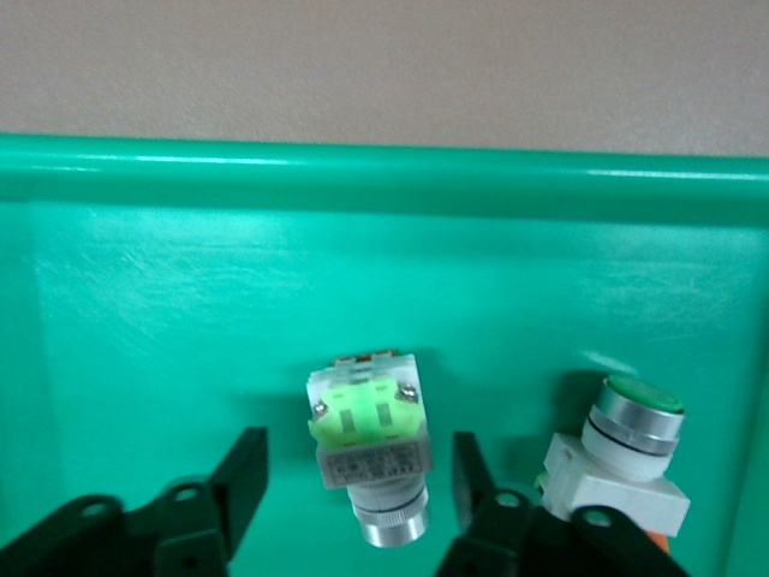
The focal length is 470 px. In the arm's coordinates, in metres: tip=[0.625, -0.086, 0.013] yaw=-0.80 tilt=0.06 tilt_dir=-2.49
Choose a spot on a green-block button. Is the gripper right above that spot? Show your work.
Green-block button: pixel (374, 452)
Where the gripper would land: (359, 469)
Offset right in the picture ≈ 0.006 m
Offset up in the picture ≈ 0.014 m
Picture right, in the arm's axes = (cos(yaw), sin(yaw)) = (cos(-0.80), sin(-0.80)) = (0.697, -0.717)
Picture up, in the arm's axes = (-sin(yaw), cos(yaw)) = (0.717, 0.697)
Move = offset right · picture right + offset up · picture up = 0.006 · (0.697, -0.717) + 0.014 · (0.717, 0.697) = (0.014, 0.005) m
Target = tip + move = (0.625, -0.086) + (0.014, 0.005) = (0.639, -0.081) m
Length of the move = √(0.014² + 0.005²) = 0.015 m
Lined up (within 0.02 m)? 0.015 < 0.02, so yes
